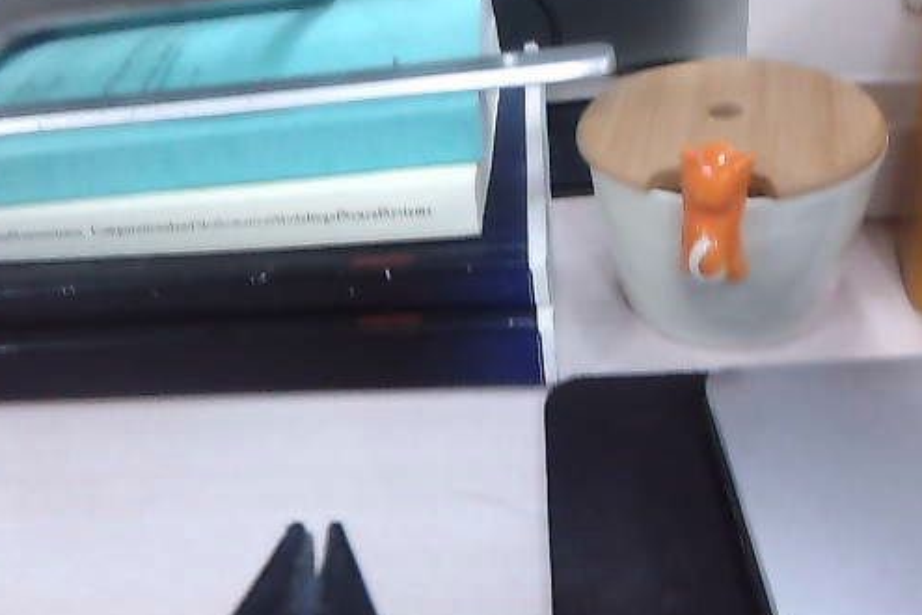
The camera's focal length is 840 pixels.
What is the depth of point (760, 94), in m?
0.322
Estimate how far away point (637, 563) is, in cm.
24.8
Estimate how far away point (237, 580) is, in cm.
26.8
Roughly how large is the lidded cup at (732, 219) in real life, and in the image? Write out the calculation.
Physical size ≈ 11.4 cm
Endpoints: (732, 58), (732, 343)
Size in pixels = 343 - 58 = 285 px
